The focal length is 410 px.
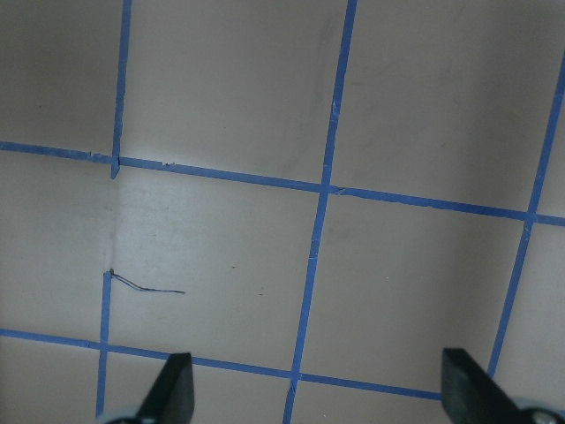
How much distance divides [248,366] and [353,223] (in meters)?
0.22

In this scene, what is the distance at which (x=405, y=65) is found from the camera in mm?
447

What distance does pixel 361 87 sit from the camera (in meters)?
0.45

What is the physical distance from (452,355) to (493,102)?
39.4 cm

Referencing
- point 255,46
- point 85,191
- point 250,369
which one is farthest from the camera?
point 250,369

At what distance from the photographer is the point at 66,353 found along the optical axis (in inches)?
20.80

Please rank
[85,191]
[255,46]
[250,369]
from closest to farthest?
[255,46]
[85,191]
[250,369]

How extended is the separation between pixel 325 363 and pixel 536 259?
0.28 m

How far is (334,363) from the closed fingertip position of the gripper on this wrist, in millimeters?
380

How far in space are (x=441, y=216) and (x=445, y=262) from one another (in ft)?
0.18

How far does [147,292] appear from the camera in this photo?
508 millimetres

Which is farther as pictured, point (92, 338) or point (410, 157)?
point (92, 338)

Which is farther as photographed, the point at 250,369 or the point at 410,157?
the point at 250,369

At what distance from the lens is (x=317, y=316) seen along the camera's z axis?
0.50 meters

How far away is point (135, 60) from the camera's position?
460mm

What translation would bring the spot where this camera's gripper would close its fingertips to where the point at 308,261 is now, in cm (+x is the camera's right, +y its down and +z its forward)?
(1.7, 0.2, 33.2)

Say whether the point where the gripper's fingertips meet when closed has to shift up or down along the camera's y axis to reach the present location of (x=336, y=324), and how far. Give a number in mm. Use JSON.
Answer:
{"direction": "down", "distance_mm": 80}

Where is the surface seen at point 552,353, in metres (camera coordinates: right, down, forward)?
(0.327, 0.173, 0.499)

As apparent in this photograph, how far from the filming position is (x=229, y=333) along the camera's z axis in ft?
1.68

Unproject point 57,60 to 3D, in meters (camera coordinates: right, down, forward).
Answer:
(-0.257, -0.172, 0.464)

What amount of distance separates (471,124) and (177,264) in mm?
376

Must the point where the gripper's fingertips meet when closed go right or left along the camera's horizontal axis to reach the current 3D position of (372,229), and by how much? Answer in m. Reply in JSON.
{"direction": "right", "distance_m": 0.091}

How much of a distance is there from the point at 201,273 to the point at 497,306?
0.36 meters

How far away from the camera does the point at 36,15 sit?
0.46m

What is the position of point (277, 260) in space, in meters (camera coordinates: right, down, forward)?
(-0.008, 0.058, 0.493)

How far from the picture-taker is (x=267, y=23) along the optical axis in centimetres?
44.6

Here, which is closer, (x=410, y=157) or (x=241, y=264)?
(x=410, y=157)
